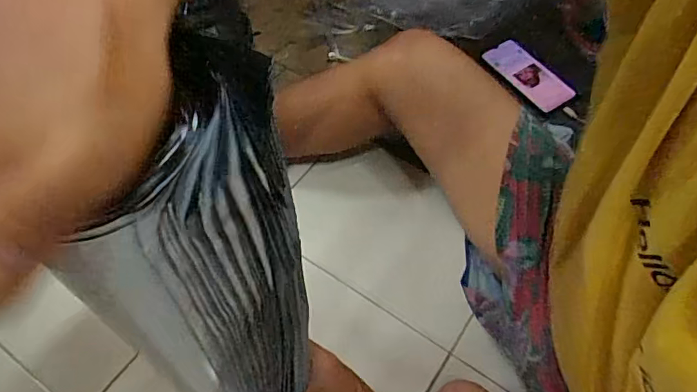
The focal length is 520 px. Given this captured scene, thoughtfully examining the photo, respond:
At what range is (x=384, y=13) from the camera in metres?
0.92

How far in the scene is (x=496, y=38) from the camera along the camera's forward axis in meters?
0.90

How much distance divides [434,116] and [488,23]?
1.094ft

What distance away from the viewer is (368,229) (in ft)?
2.33

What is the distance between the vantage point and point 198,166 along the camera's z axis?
187 mm

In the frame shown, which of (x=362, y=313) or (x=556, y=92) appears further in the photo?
(x=556, y=92)

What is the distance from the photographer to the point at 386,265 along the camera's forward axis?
684 millimetres

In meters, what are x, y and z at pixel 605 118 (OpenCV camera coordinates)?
(0.160, -0.048, 0.321)

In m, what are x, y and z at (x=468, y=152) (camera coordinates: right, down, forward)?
(0.154, -0.056, 0.663)

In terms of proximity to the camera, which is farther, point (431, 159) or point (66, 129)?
point (431, 159)

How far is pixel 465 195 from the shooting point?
67.2 cm

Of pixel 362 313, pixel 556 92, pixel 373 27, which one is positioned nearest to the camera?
pixel 362 313

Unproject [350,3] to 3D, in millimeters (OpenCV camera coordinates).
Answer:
(4, -340, 911)

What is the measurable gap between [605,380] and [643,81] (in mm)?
228

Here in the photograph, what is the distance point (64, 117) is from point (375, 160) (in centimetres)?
63.8

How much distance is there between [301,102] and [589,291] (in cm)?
41.3

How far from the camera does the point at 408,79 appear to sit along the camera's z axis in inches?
25.32

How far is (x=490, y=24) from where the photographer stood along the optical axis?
891mm

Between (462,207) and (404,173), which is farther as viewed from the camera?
(404,173)

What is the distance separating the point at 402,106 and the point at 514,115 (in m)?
0.14

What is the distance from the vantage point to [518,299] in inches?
21.67

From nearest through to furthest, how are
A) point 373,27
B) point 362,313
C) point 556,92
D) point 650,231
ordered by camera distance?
point 650,231 → point 362,313 → point 556,92 → point 373,27

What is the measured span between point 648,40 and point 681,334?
0.15 metres
